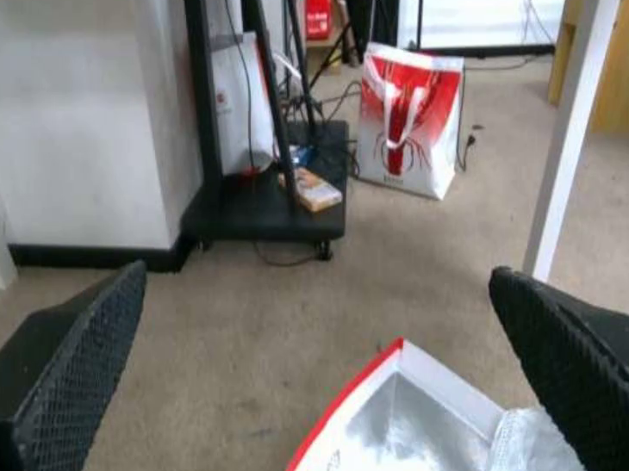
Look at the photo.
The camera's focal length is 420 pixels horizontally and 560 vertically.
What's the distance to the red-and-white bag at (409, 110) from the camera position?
116.6 centimetres or so.
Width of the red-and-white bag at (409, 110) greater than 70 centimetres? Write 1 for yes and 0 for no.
0
